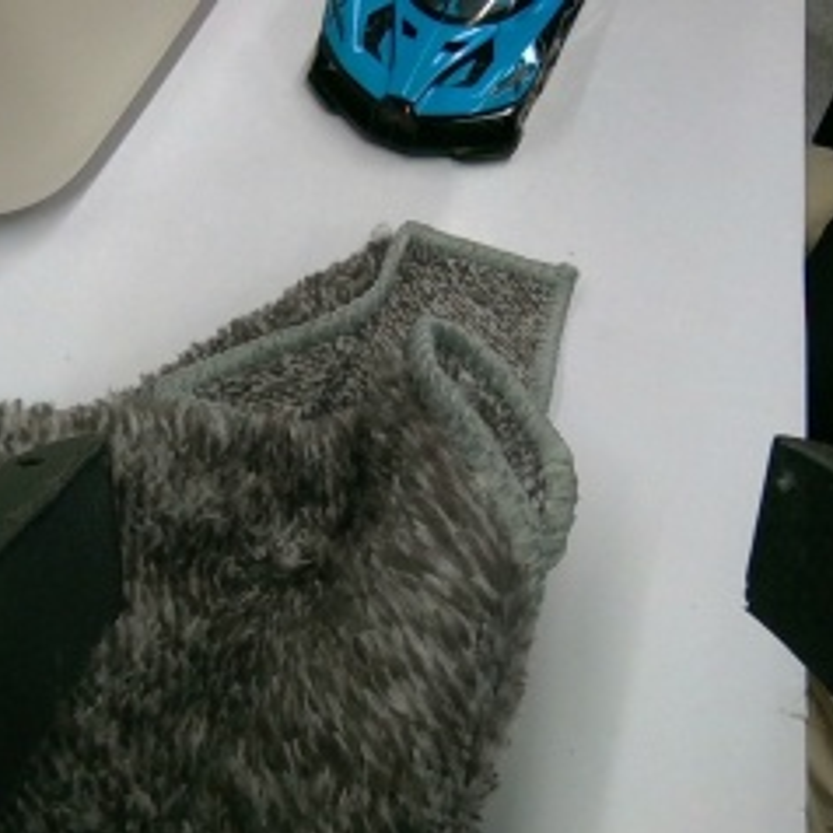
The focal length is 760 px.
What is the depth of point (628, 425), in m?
0.189
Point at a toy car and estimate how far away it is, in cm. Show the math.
Position in the image: (442, 61)
Edge pixels: (313, 80), (544, 80)
Size in the image = 544 - 313 = 231 px
Real size ≈ 6.7 cm
Distance = focal length · real size / size in the image = 760 · 6.7 / 231 = 22.0 cm
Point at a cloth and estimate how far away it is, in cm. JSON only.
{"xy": [327, 526], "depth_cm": 14.5}
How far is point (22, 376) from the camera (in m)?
0.183
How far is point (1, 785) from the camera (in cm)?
6.8
